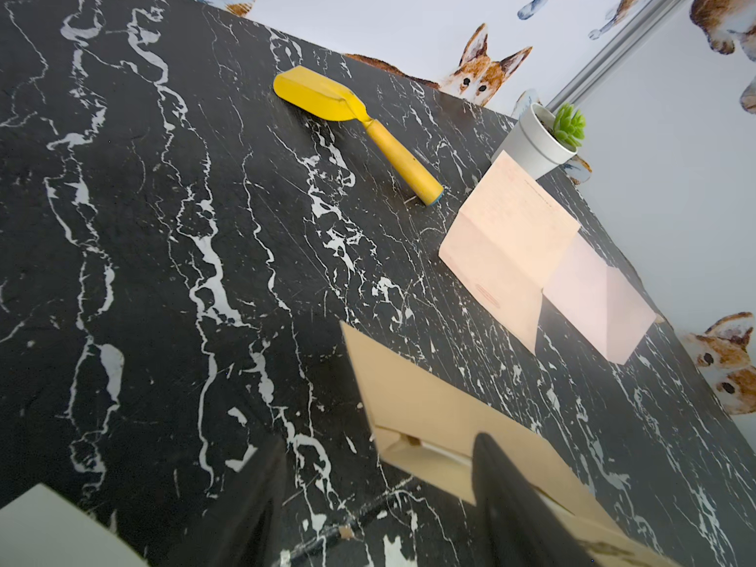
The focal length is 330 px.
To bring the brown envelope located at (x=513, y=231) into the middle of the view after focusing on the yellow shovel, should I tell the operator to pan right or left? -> right
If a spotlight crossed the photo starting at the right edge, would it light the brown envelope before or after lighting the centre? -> before
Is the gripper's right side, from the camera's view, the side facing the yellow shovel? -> no
